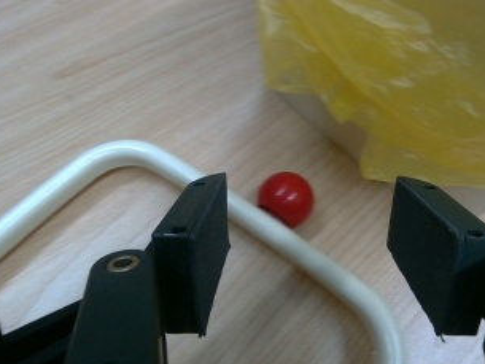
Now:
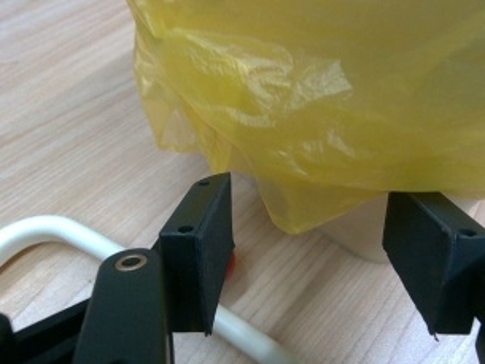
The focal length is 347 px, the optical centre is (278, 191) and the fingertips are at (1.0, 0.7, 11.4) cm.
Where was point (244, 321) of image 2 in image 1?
[321, 254]
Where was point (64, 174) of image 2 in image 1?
[142, 104]
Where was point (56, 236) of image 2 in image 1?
[139, 161]
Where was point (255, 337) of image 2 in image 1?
[330, 269]
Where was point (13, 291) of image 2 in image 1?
[95, 210]
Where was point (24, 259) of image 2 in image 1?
[107, 181]
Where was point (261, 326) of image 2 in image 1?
[338, 259]
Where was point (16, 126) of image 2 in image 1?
[92, 53]
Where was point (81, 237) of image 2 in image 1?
[164, 164]
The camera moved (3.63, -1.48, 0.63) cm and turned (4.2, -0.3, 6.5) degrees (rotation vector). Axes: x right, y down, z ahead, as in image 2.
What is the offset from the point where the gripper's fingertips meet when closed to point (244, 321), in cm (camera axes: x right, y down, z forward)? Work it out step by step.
In image 1: (321, 254)
Lens distortion: small
Without the rotation = (321, 254) rotated by (-4.2, 0.3, -6.5) degrees = (332, 275)
Parallax in x = 332 - 244 = 88 px
Pixels from centre = 332 - 278 = 54 px
Depth = (focal length × move right - pixels from centre × move ahead) / parallax = (347 × 3.63 - 54 × 0.63) / 88 = (1259.61 - 34.02) / 88 = 1225.59 / 88 = 13.9 cm
Right of the camera = (x - centre x) × depth / focal length = (244 - 278) × 13.9 / 347 = -1.4 cm
Down from the camera = (y - centre y) × depth / focal length = (321 - 191) × 13.9 / 347 = 5.2 cm
From the fingertips = (right, down, depth) - fingertips = (-1.4, 5.2, 13.9) - (1.0, 0.7, 11.4) = (-2.4, 4.5, 2.5) cm
Between the fingers? no
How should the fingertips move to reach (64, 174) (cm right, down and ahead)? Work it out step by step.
In image 1: (142, 104)
Lens distortion: small
Without the rotation = (142, 104) rotated by (-4.2, 0.3, -6.5) degrees = (139, 146)
Parallax in x = 139 - 64 = 75 px
Pixels from centre = 139 - 278 = -139 px
Depth = (focal length × move right - pixels from centre × move ahead) / parallax = (347 × 3.63 - (-139) × 0.63) / 75 = (1259.61 - (-87.57)) / 75 = 1347.18 / 75 = 18.0 cm
Right of the camera = (x - centre x) × depth / focal length = (64 - 278) × 18.0 / 347 = -11.1 cm
Down from the camera = (y - centre y) × depth / focal length = (174 - 191) × 18.0 / 347 = -0.9 cm
From the fingertips = (right, down, depth) - fingertips = (-11.1, -0.9, 18.0) - (1.0, 0.7, 11.4) = (-12.1, -1.6, 6.6) cm
Between the fingers? no
